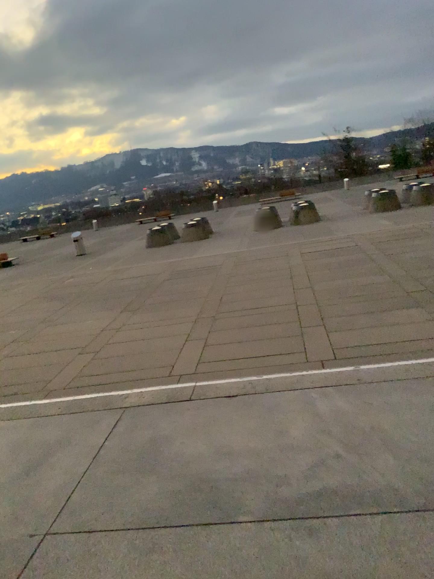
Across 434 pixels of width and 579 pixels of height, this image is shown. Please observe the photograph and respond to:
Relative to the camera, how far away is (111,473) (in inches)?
114

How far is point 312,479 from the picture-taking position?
252 centimetres

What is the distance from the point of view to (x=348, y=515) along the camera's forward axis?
2221 mm

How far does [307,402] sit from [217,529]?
1314mm

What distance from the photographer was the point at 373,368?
3.61 metres

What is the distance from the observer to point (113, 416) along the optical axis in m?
3.65

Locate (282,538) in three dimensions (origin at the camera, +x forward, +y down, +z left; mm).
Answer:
(2164, 1148, -300)

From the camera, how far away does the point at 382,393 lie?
3328 mm

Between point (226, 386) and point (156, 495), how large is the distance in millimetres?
1378

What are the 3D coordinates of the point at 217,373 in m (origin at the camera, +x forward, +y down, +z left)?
(4.41, 0.82, -0.01)

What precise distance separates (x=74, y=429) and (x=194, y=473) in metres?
1.19

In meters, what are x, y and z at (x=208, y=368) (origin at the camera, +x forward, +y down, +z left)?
(4.52, 0.80, 0.08)

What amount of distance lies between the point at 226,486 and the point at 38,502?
1080 millimetres

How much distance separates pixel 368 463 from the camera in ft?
8.43

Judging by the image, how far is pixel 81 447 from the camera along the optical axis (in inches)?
128

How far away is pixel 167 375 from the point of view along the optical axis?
4527 mm
